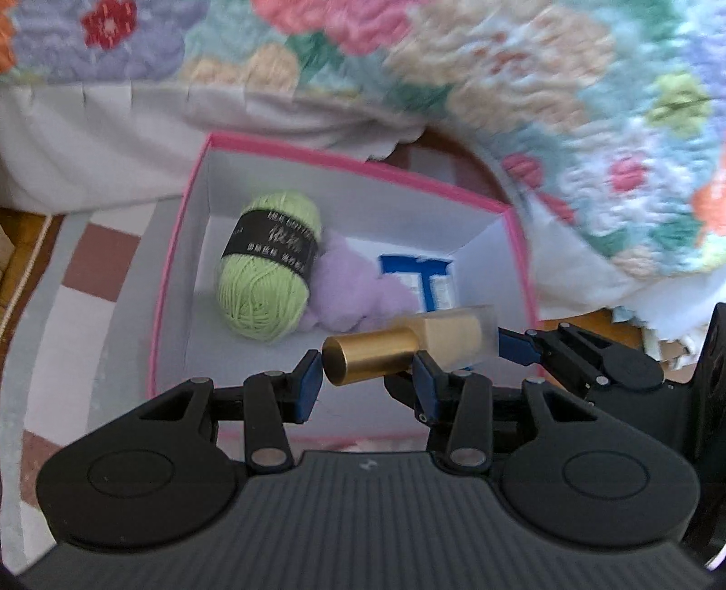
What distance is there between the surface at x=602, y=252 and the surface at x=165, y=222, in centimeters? Roughly 45.3 centimeters.
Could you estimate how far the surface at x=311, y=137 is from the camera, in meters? Roughly 0.324 meters.
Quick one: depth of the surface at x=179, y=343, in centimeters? Roughly 21.2 centimeters.
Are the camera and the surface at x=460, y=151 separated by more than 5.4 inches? Yes.
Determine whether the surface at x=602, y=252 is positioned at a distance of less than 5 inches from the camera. No.
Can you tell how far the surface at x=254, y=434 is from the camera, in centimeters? Roughly 6.7 centimeters.
